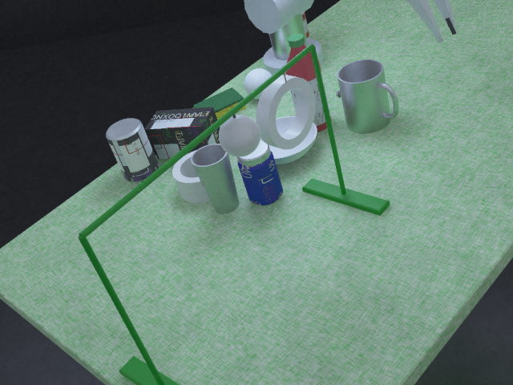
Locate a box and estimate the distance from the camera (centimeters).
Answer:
(179, 130), 133.8 centimeters

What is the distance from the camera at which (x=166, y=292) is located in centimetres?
108.4

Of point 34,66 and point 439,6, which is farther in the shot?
point 34,66

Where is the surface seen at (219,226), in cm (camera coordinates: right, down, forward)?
(-6.5, 6.0, 118.2)

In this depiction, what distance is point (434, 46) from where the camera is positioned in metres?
1.49

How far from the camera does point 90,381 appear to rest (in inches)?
81.24

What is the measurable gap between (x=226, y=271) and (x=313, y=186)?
22.5 centimetres

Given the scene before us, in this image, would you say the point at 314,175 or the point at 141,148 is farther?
the point at 141,148

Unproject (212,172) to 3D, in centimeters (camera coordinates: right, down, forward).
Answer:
(-7.5, -3.4, 113.9)

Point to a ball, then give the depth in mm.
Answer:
(240, 135), 886 mm

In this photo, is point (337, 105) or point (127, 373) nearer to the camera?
point (127, 373)

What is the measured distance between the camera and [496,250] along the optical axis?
3.219 ft

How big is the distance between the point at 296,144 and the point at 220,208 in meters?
0.24

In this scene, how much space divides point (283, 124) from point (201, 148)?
0.746 ft

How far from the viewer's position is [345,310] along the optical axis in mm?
963

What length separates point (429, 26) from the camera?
4.029ft

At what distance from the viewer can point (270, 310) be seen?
39.33 inches

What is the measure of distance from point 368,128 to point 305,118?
297mm

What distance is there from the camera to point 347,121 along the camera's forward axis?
130.8cm
